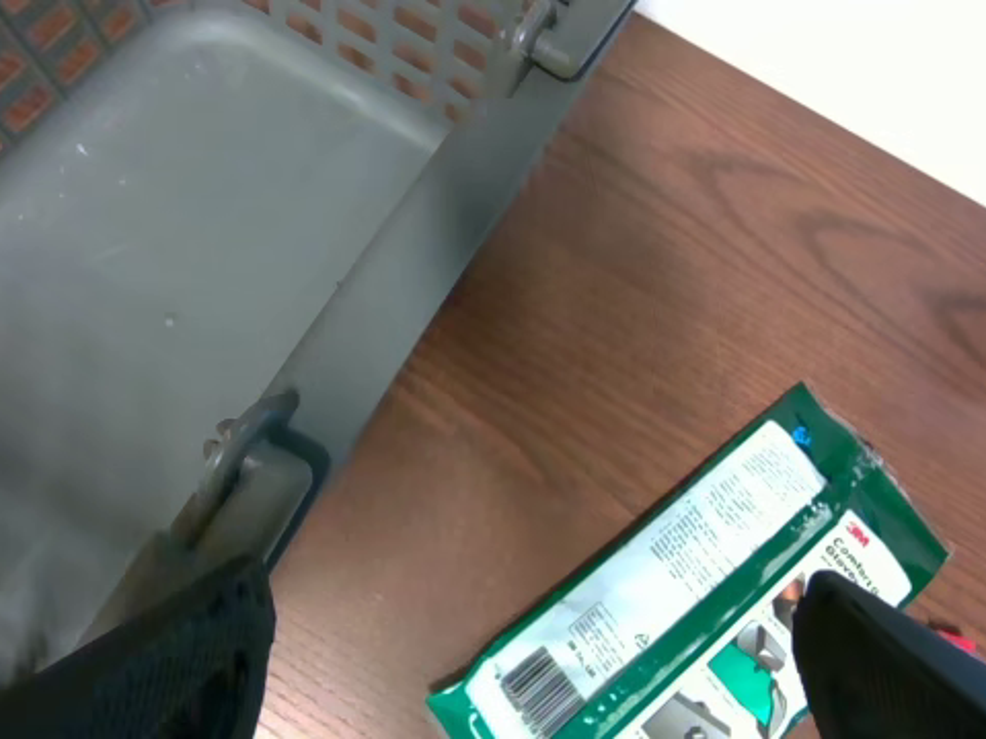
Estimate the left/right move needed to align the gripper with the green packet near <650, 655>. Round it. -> Right: 3 in
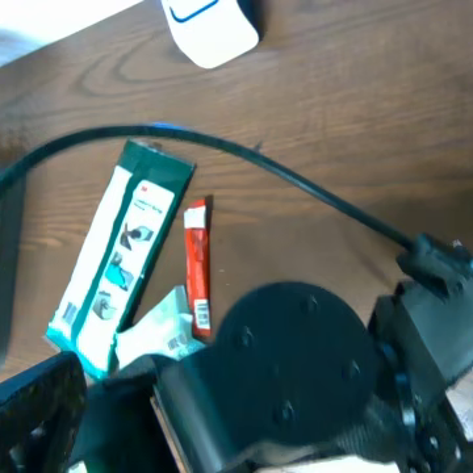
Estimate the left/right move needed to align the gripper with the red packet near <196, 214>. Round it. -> Left: 5 in
